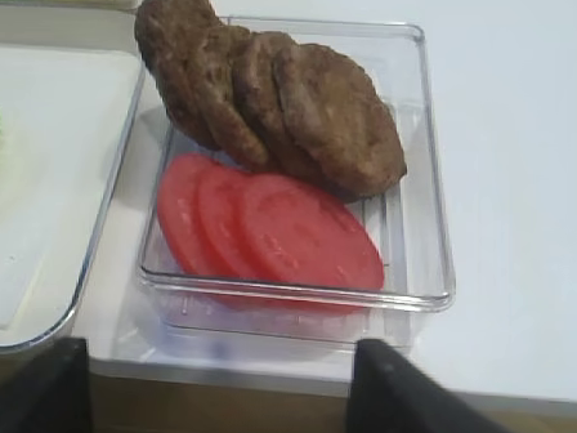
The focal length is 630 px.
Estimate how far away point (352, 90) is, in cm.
34.7
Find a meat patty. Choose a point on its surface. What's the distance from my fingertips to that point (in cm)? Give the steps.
Where the fingertips would meet: at (220, 384), depth: about 12.2 cm
Meat patty: at (335, 114), depth: about 32.2 cm
Forward = object depth - fingertip depth = 32.2 - 12.2 = 20.0 cm
Right of the fingertips: about 5.8 cm
Down from the fingertips: about -9.7 cm
Straight-line distance = sqrt(forward^2 + right^2 + down^2) = sqrt(20.0^2 + 5.8^2 + (-9.7)^2) = 23.0 cm
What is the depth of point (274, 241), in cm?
28.4
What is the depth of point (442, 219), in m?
0.34
